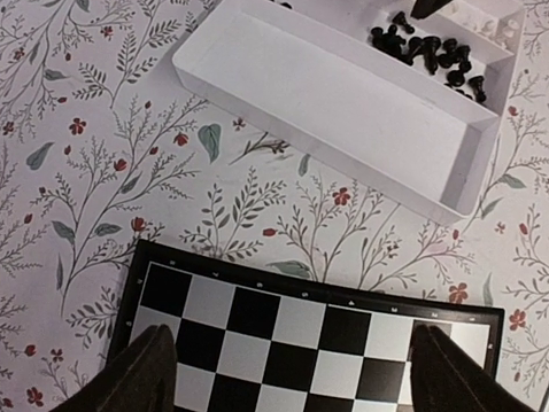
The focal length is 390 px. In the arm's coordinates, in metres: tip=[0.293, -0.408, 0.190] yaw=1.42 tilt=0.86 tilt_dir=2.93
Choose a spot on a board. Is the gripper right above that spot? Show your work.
Board: at (280, 352)
Spot straight below the gripper: (277, 325)
Offset right in the image ≈ 0.003 m
Offset up in the image ≈ -0.019 m
Image right, in the arm's axes = (cos(yaw), sin(yaw)) = (cos(1.42), sin(1.42)) = (0.150, 0.989)
Image up, in the arm's axes = (-sin(yaw), cos(yaw)) = (-0.989, 0.150)
Move = offset right · image right + offset up · image up = 0.003 · (0.150, 0.989) + (-0.019) · (-0.989, 0.150) = (0.019, 0.000) m
New position = tip + move = (0.293, -0.408) + (0.019, 0.000) = (0.312, -0.408) m
Distance to move = √(0.019² + 0.000²) = 0.019 m
Lined up (within 0.02 m)? 0.019 < 0.02, so yes
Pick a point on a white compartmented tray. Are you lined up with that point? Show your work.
White compartmented tray: at (299, 71)
Spot straight below the gripper: (277, 325)
Offset right in the image ≈ 0.018 m
Offset up in the image ≈ 0.210 m
Image right, in the arm's axes = (cos(yaw), sin(yaw)) = (cos(1.42), sin(1.42)) = (0.150, 0.989)
Image up, in the arm's axes = (-sin(yaw), cos(yaw)) = (-0.989, 0.150)
Move = offset right · image right + offset up · image up = 0.018 · (0.150, 0.989) + 0.210 · (-0.989, 0.150) = (-0.205, 0.049) m
New position = tip + move = (0.293, -0.408) + (-0.205, 0.049) = (0.088, -0.359) m
Distance to move = √((-0.205)² + 0.049²) = 0.211 m
Lined up (within 0.02 m)? 0.211 ≥ 0.02, so no
